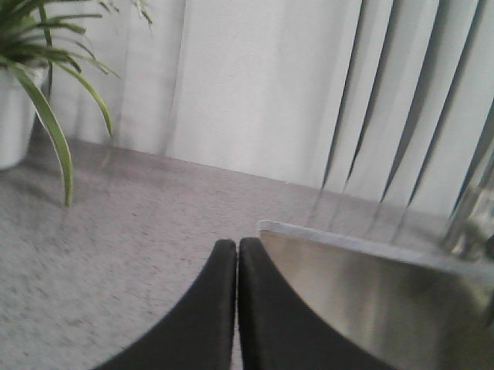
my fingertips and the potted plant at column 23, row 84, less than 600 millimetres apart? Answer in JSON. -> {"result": true}
